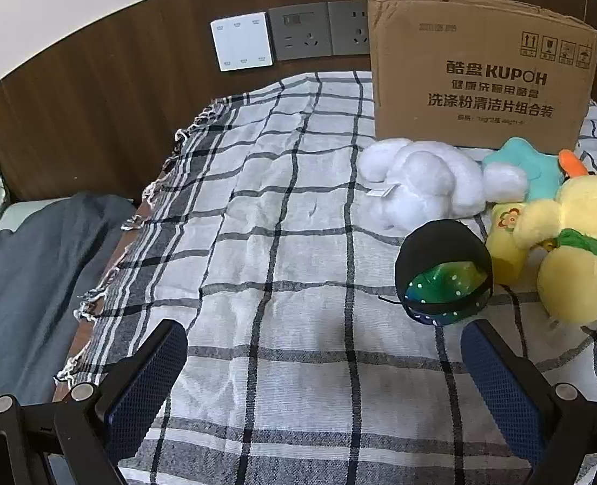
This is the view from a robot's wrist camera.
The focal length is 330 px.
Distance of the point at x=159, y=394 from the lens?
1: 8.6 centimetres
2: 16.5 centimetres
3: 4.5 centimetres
1
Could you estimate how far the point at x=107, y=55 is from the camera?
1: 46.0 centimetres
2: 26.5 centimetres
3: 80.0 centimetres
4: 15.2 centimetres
1
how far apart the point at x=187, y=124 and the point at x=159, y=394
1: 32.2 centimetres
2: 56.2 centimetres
2
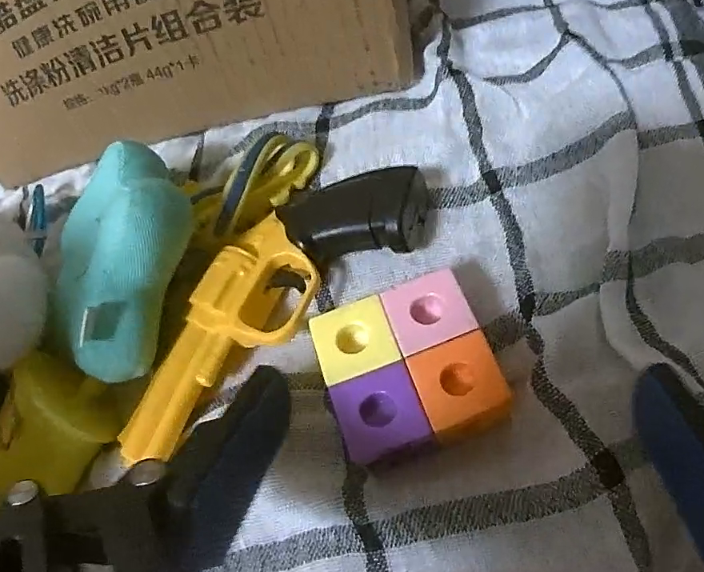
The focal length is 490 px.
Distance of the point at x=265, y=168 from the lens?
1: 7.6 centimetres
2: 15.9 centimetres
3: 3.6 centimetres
2
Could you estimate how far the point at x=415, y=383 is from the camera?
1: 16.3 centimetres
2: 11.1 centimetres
2
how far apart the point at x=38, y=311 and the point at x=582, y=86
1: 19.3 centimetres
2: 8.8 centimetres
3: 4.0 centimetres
1
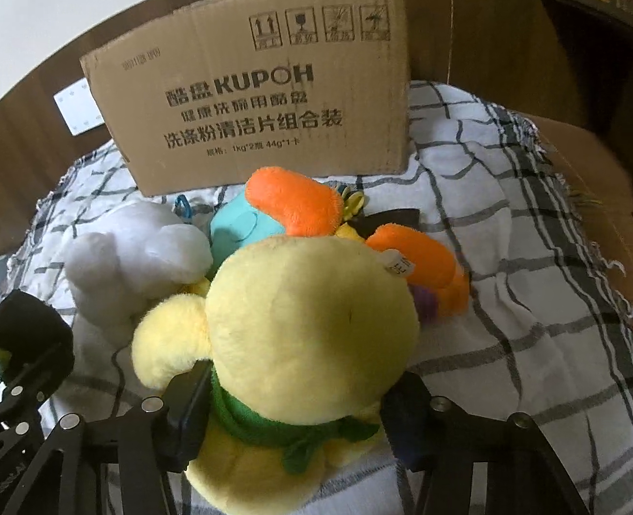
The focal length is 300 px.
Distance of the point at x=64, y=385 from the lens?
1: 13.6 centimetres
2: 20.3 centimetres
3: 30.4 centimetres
1
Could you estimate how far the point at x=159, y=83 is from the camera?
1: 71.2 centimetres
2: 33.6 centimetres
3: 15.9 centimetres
3
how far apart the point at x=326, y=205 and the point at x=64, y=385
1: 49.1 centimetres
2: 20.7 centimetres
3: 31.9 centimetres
2
